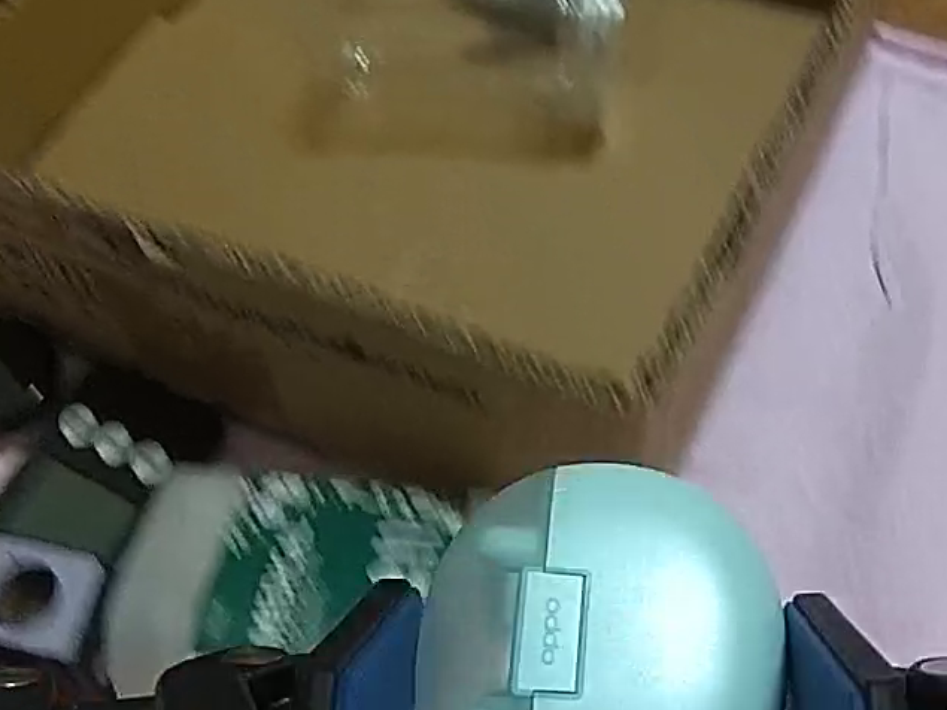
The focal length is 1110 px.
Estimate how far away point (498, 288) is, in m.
0.315
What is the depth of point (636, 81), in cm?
37.2
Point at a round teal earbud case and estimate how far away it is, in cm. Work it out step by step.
Location: (628, 668)
Opposite edges: (415, 668), (783, 668)
Apparent size = 783 - 415 = 368 px
Actual size ≈ 4.4 cm
Distance from the camera = focal length · actual size / apparent size = 1110 · 4.4 / 368 = 13.3 cm
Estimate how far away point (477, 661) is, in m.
0.125
